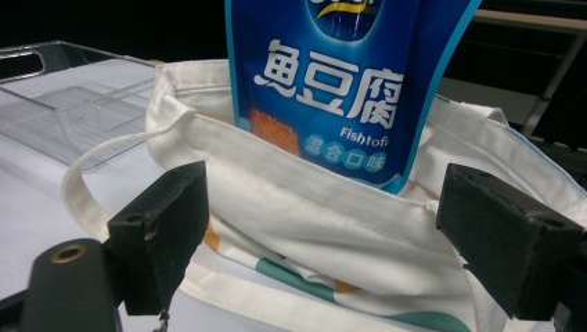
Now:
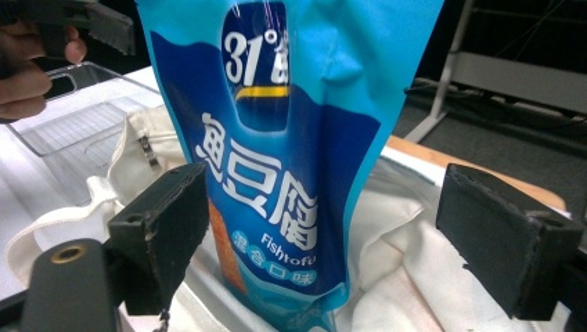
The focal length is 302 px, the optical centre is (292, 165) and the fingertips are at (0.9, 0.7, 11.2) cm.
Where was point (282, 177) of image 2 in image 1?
[361, 76]
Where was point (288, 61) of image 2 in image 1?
out of view
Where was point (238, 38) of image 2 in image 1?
out of view
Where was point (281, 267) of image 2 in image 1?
[360, 153]
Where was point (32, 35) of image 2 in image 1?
out of view
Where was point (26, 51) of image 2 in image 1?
out of view
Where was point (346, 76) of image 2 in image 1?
out of view
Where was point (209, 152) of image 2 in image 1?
[274, 77]
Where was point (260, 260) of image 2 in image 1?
[338, 154]
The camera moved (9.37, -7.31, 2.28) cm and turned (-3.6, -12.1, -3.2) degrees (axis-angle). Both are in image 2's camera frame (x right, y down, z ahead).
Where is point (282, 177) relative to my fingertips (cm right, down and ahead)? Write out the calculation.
Same point in image 1: (361, 76)
Lens distortion: small
Without the rotation = (361, 76) rotated by (3.6, 12.1, 3.2) degrees = (441, 53)
Shift in x = 441 − 282 = 159 px
Pixels from centre = 441 − 292 = 149 px
Depth = (focal length × move right − pixels from centre × move ahead) / shift = (302 × 9.37 − 149 × 2.28) / 159 = (2829.74 − 339.72) / 159 = 2490.02 / 159 = 15.7 cm
Right of the camera = (x − centre x) × depth / focal length = (282 − 292) × 15.7 / 302 = -0.5 cm
Down from the camera = (y − centre y) × depth / focal length = (177 − 165) × 15.7 / 302 = 0.6 cm
From the fingertips = (right, down, depth) − fingertips = (-0.5, 0.6, 15.7) − (0.9, 0.7, 11.2) = (-1.4, -0.1, 4.5) cm
Between the fingers? no
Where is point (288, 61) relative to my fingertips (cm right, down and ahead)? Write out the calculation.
Same point in image 1: out of view, so can't triangulate
Depth ≈ 12.8 cm
Right of the camera = (x − centre x) × depth / focal length = (288 − 292) × 12.8 / 302 = -0.2 cm
Down from the camera = (y − centre y) × depth / focal length = (61 − 165) × 12.8 / 302 = -4.4 cm
From the fingertips = (right, down, depth) − fingertips = (-0.2, -4.4, 12.8) − (0.9, 0.7, 11.2) = (-1.1, -5.1, 1.6) cm
Between the fingers? no
